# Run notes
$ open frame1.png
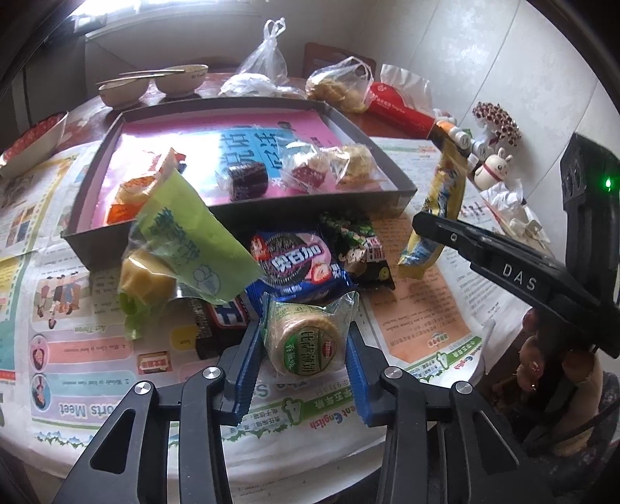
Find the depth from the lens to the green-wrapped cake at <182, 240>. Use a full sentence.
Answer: The green-wrapped cake at <182, 240> is at a depth of 0.123 m.
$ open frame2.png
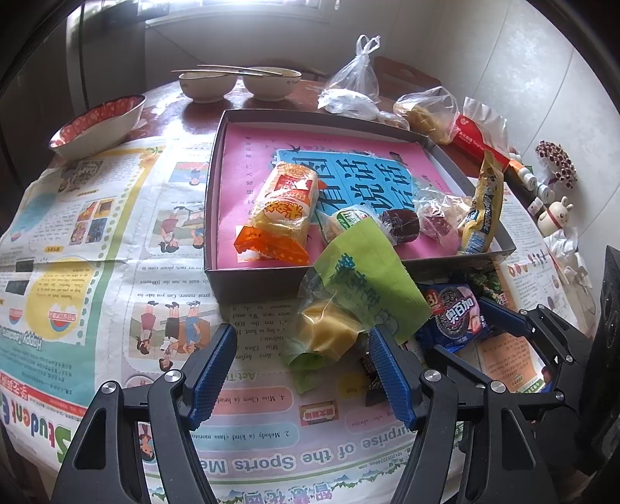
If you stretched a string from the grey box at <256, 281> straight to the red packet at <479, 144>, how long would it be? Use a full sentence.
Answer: The distance separating the grey box at <256, 281> and the red packet at <479, 144> is roughly 0.578 m.
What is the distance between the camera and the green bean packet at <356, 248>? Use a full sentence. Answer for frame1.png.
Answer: The distance from the camera to the green bean packet at <356, 248> is 0.165 m.
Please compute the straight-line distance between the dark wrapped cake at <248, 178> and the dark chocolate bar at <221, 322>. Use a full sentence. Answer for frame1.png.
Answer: The distance separating the dark wrapped cake at <248, 178> and the dark chocolate bar at <221, 322> is roughly 0.107 m.
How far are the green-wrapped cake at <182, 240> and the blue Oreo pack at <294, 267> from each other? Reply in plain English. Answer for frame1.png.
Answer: Straight-line distance, the green-wrapped cake at <182, 240> to the blue Oreo pack at <294, 267>: 0.068 m.
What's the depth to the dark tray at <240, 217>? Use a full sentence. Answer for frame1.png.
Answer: The photo places the dark tray at <240, 217> at a depth of 0.151 m.
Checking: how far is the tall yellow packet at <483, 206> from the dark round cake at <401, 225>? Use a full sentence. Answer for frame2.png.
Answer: A straight line from the tall yellow packet at <483, 206> to the dark round cake at <401, 225> would be 0.086 m long.
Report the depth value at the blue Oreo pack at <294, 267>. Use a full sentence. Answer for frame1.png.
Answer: From the lens, the blue Oreo pack at <294, 267> is about 0.144 m away.
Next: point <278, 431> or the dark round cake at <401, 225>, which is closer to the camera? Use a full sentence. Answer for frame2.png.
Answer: For point <278, 431> versus the dark round cake at <401, 225>, closer to the camera is point <278, 431>.
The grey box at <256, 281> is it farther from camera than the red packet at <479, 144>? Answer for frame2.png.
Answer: No.
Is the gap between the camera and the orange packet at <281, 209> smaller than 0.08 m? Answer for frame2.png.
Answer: No.
